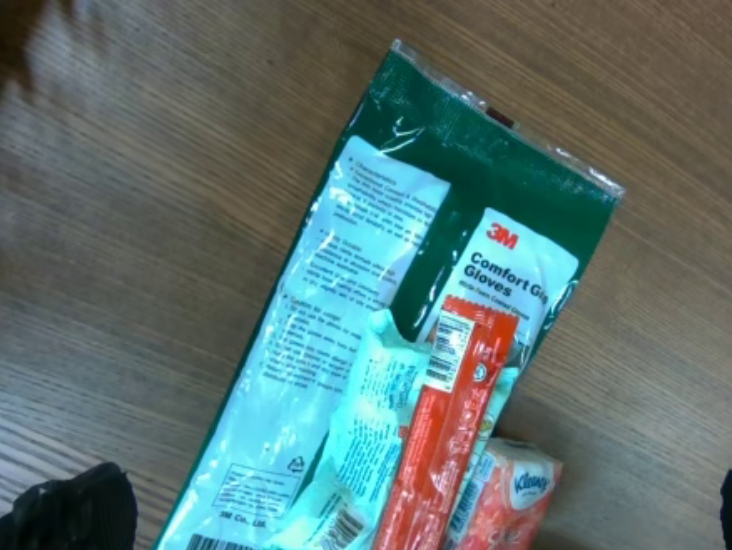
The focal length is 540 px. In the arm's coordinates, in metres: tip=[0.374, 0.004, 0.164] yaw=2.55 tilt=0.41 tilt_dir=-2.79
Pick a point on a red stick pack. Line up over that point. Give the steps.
Red stick pack: pixel (475, 328)
Going straight down, the gripper lands at: (349, 332)
Error right in the picture ≈ 0.049 m
Error up in the picture ≈ 0.005 m
Picture right, in the arm's axes = (cos(yaw), sin(yaw)) = (cos(2.55), sin(2.55)) = (-0.830, 0.558)
Picture up, in the arm's axes = (-sin(yaw), cos(yaw)) = (-0.558, -0.830)
Move = error right × picture right + error up × picture up = 0.049 × (-0.830, 0.558) + 0.005 × (-0.558, -0.830) = (-0.043, 0.023) m
New position = tip + move = (0.374, 0.004) + (-0.043, 0.023) = (0.331, 0.027) m
Length of the move = √((-0.043)² + 0.023²) = 0.049 m
Lined up already (within 0.02 m)? 0.049 ≥ 0.02, so no
